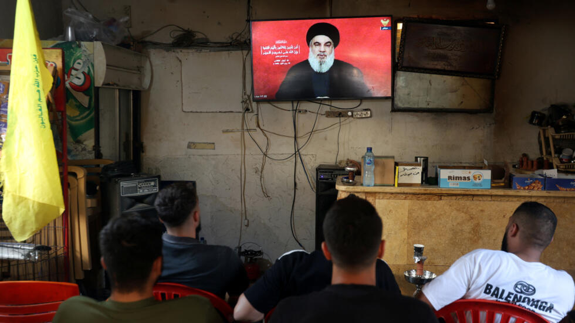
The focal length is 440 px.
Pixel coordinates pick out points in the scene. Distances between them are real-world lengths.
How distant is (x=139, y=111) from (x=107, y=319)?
4.12m

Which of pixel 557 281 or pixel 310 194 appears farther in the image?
pixel 310 194

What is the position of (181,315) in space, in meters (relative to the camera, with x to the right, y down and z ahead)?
(-0.33, 0.47, 1.33)

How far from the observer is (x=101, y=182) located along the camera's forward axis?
4.14m

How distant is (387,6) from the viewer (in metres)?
4.79

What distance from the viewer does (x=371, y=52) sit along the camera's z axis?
465cm

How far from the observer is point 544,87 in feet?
15.5

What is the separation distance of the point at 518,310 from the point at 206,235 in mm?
3975

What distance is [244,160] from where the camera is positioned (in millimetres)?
5059

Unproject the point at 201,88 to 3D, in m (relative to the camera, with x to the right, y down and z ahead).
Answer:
(-0.99, -0.84, 5.02)

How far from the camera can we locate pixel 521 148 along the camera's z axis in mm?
4789

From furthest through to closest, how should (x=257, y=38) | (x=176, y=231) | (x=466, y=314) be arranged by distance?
(x=257, y=38), (x=176, y=231), (x=466, y=314)

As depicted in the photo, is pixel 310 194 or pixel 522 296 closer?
pixel 522 296

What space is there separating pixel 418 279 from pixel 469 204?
4.48ft

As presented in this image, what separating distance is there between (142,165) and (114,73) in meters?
1.22

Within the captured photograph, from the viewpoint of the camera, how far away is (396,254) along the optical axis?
3.49 meters

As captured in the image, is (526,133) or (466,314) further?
(526,133)

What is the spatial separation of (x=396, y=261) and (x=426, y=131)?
6.29 feet

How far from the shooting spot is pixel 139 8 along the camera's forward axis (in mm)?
5004

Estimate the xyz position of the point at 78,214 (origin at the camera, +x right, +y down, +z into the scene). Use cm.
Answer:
(-176, 44, 366)

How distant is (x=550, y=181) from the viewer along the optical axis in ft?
11.0

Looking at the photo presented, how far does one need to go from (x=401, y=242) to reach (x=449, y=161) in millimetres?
1772

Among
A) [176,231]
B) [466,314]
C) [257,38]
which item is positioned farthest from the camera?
[257,38]
